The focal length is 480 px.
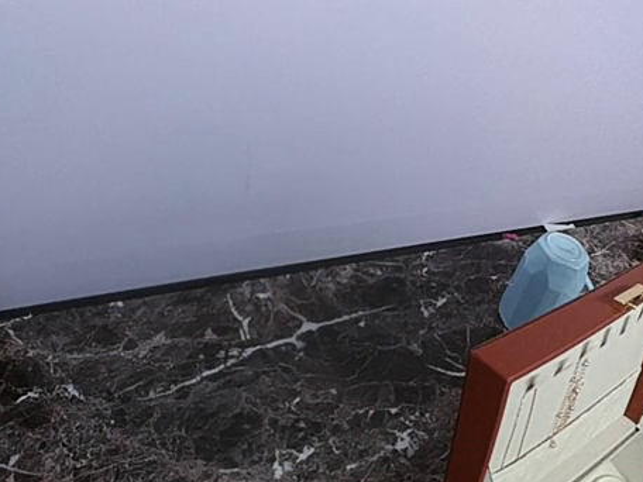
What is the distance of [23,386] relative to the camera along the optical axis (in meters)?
0.407

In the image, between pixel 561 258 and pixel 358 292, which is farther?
pixel 358 292

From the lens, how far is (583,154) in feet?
2.188

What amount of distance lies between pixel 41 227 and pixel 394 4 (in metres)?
0.435

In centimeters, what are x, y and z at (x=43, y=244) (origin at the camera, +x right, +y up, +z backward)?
(-30.6, 0.0, -47.4)

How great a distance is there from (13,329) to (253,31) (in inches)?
16.10

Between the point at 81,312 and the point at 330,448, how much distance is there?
1.027 feet

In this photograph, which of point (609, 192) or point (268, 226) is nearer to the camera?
point (268, 226)

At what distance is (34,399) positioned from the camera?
397 mm

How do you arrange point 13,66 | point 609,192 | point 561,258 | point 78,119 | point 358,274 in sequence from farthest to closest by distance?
1. point 609,192
2. point 358,274
3. point 561,258
4. point 78,119
5. point 13,66

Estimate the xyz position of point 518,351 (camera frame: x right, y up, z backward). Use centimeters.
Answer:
(9.6, -5.2, -21.7)

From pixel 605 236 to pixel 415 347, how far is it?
441 millimetres

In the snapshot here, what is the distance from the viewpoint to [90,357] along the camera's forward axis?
0.448 metres

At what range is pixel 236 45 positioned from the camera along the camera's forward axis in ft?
1.392

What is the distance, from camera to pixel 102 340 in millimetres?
466

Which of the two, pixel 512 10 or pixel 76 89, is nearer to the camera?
pixel 76 89

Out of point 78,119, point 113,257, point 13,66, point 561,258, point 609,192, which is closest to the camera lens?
point 13,66

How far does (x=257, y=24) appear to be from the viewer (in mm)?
418

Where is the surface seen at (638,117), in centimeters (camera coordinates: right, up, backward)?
(51.8, 20.8, -66.1)

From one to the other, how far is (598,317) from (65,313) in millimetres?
511

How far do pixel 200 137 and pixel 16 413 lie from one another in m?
0.332

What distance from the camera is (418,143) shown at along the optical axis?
0.559 metres

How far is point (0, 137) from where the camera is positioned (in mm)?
390
